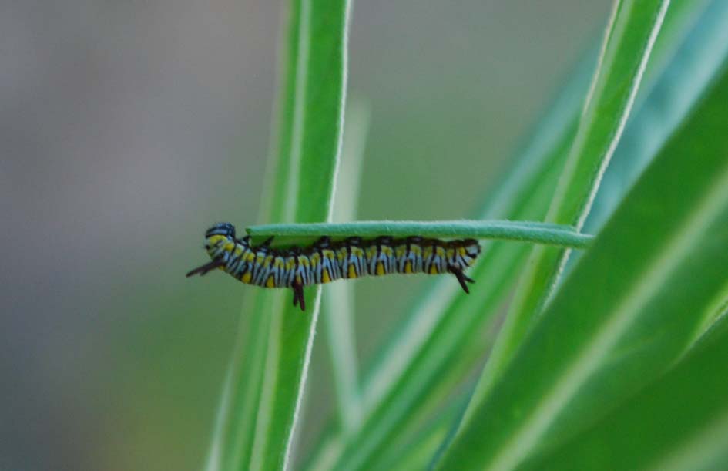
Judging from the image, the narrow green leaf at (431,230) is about 1.2 inches long.
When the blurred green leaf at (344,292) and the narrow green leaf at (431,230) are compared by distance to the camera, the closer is the narrow green leaf.
